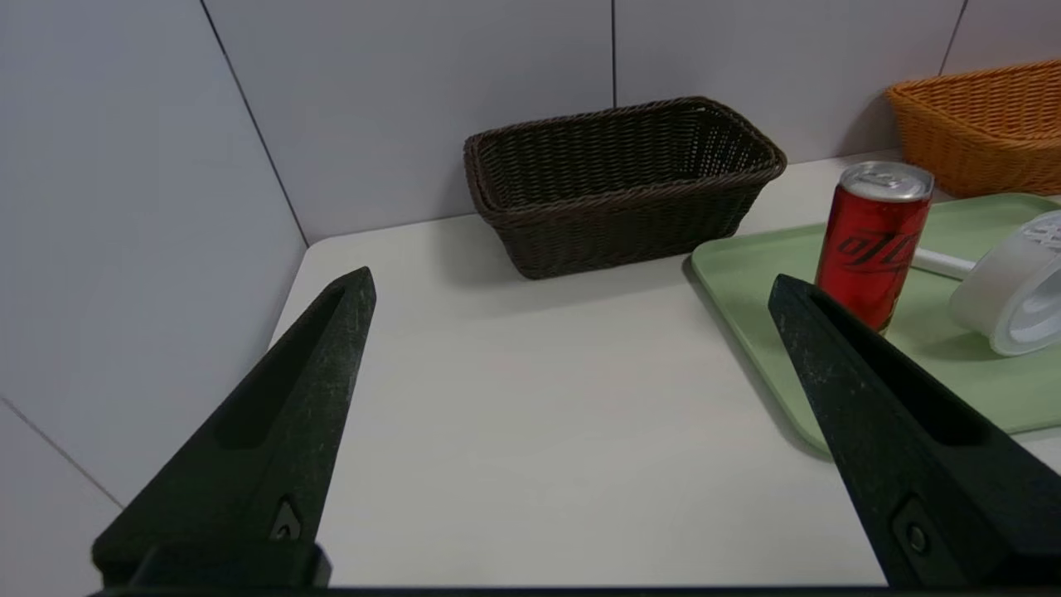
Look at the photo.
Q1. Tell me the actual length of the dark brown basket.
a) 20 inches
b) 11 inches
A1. b) 11 inches

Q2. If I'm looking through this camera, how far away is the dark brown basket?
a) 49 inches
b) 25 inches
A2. b) 25 inches

